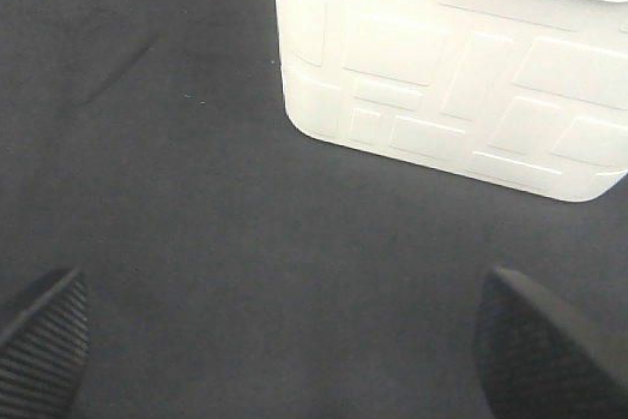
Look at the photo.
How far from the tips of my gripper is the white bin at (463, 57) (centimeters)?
20.1

